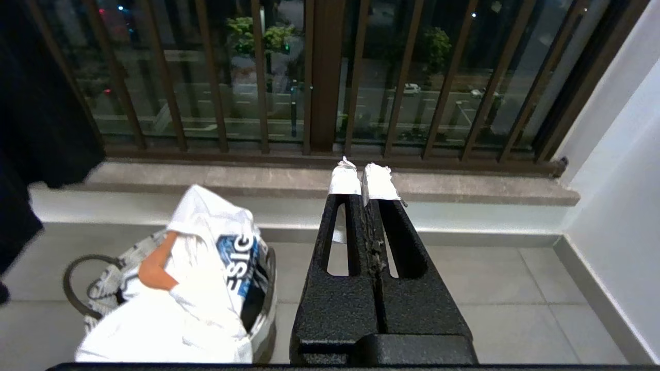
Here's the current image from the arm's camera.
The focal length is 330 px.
### Which is closer to the camera if you compare pixel (178, 344) and the tiled floor seen at (515, 299)? Return JSON.
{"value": "pixel (178, 344)"}

### What's the distance from my viewpoint to pixel (343, 14), in centimetres? Return JSON.
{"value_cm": 77.8}

### How far does pixel (284, 249) lie from the point of view of this shot, in centimetres? Return JSON.
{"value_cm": 112.8}

### For this image, determine the depth of pixel (211, 240). In centimetres, please. Return JSON.
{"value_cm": 73.6}

### From this vantage point, how far off is pixel (195, 175), in centimetres? Return JSON.
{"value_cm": 99.8}

### Estimate how far from the lens pixel (557, 64) is. In centimetres, please. Return JSON.
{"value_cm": 89.8}

